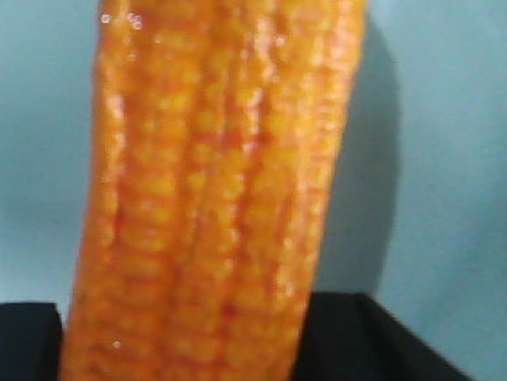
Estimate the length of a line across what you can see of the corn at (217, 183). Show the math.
Actual size ~ 3.6 cm
Endpoints: (91, 170), (329, 196)
Apparent size = sqrt((329 - 91)**2 + (196 - 170)**2) = 239 px
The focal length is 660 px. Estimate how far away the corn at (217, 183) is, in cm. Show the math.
Depth = focal length * actual size / apparent size = 660 * 3.6 / 239 = 9.9 cm
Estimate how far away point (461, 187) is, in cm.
14.3
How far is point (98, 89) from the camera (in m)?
0.10
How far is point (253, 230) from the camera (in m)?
0.10
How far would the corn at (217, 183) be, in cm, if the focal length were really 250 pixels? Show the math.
Depth = focal length * actual size / apparent size = 250 * 3.6 / 239 = 3.8 cm
